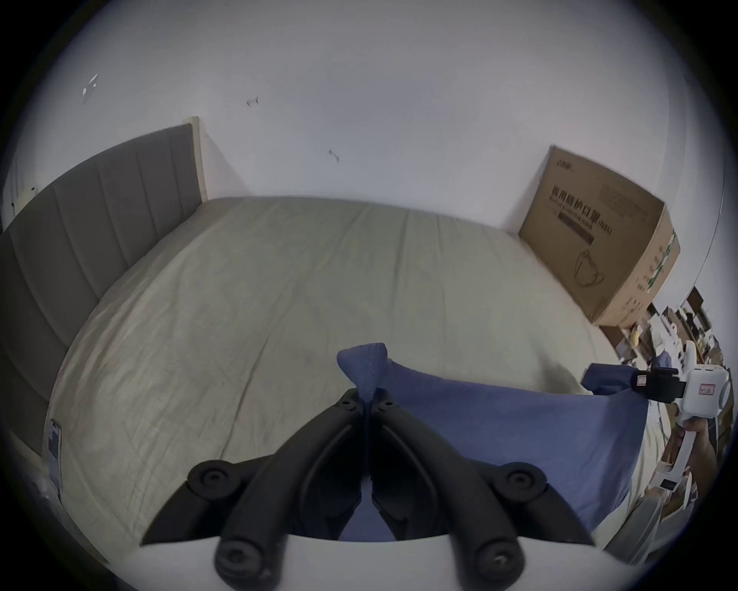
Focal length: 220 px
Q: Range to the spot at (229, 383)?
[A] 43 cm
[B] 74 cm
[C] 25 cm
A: C
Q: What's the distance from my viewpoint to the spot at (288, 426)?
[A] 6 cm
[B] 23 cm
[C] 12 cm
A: B
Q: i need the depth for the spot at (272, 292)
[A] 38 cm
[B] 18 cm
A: A
